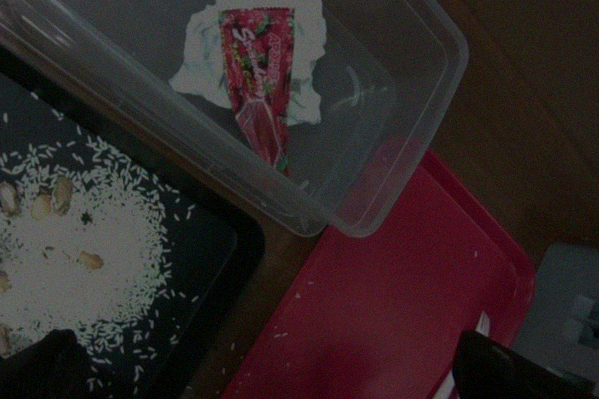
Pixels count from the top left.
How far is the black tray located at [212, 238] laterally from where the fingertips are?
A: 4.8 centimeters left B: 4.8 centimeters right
A: 4.8 centimeters left
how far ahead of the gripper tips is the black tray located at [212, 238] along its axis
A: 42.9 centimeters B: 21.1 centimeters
B: 21.1 centimeters
